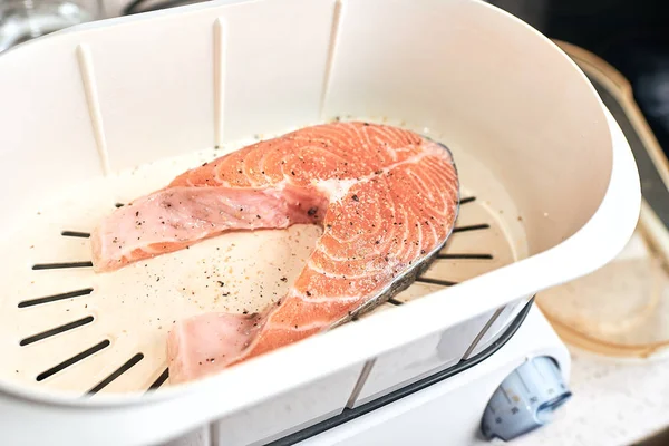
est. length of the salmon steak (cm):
16.4
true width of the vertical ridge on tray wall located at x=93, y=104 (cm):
0.5
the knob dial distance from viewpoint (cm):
42.4
